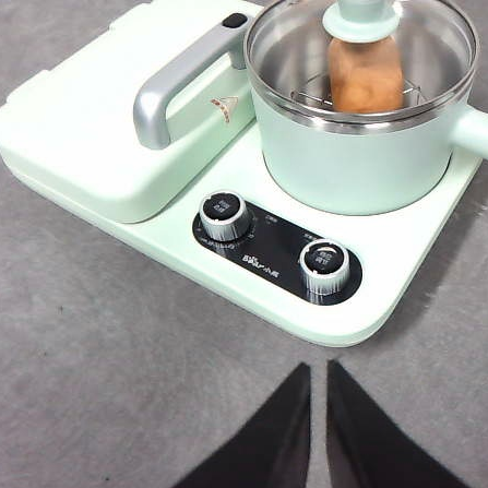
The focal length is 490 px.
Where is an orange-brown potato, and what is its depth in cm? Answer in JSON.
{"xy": [367, 79], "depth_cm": 33.3}
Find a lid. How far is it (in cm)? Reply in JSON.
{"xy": [63, 130], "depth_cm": 38.1}
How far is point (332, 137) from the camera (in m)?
0.31
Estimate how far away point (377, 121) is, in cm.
29.7
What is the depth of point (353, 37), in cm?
31.3
